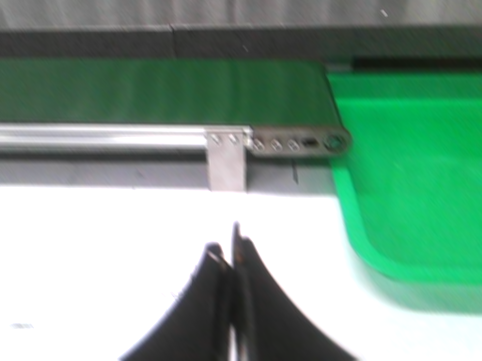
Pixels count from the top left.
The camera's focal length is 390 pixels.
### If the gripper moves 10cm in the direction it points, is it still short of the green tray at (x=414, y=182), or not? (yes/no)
Yes

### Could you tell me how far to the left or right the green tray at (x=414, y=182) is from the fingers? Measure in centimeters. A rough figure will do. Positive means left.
-17

